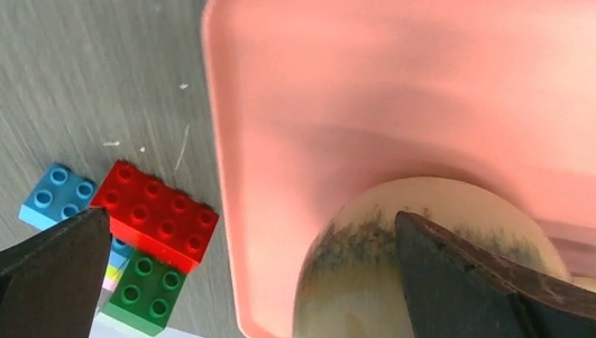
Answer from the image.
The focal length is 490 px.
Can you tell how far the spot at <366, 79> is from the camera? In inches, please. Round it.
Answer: 7
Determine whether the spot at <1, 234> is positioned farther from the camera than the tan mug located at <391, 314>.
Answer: Yep.
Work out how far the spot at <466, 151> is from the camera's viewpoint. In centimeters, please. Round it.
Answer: 19
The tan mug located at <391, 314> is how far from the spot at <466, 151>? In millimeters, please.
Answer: 73
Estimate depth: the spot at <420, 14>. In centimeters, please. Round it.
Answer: 15
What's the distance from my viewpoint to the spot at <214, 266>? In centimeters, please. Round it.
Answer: 32
